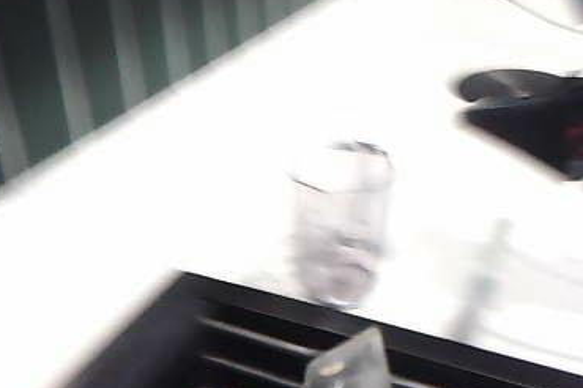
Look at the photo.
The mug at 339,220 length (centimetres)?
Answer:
approximately 12.4cm
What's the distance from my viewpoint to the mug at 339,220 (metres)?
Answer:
approximately 0.488m
